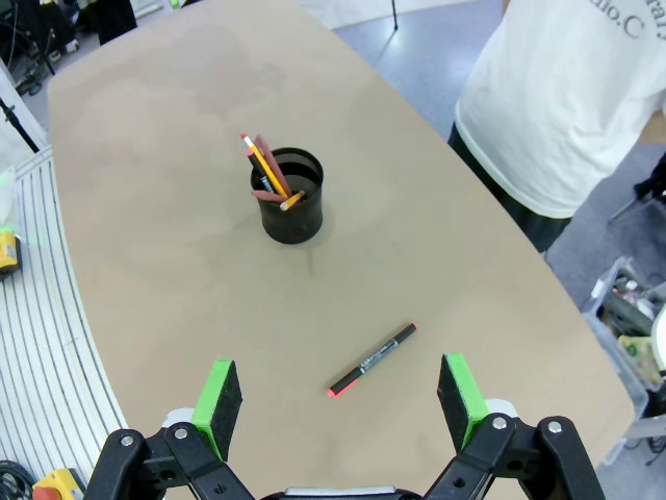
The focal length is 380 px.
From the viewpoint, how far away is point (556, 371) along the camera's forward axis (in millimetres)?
433

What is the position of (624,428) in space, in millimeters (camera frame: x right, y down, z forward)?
(432, 248, 396)

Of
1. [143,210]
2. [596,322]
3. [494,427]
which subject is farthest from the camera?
[596,322]

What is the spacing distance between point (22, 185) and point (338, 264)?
0.81 m

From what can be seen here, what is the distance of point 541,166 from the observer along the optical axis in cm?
58.4

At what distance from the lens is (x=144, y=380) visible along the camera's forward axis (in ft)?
1.36

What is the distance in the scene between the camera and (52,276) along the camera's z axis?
0.60 metres

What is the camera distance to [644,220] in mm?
1679

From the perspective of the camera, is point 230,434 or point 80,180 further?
point 80,180

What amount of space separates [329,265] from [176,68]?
1.670 feet

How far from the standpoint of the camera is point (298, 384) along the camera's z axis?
424 millimetres

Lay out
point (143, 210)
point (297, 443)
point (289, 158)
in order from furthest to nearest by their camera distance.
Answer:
point (143, 210) → point (289, 158) → point (297, 443)

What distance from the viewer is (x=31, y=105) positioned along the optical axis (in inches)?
74.28

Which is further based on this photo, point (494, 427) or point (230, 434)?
point (230, 434)

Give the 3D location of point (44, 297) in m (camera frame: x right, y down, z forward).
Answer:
(-0.562, 0.071, 0.581)

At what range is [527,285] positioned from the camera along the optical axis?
0.48 metres

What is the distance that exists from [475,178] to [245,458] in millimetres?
503

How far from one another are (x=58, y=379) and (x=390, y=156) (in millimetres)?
687

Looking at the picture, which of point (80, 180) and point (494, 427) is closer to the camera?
point (494, 427)

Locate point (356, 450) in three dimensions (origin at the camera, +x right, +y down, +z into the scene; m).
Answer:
(0.027, 0.218, 0.396)

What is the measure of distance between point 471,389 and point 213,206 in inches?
18.41

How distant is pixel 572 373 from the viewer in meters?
0.43

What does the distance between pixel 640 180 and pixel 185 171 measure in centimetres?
255.3
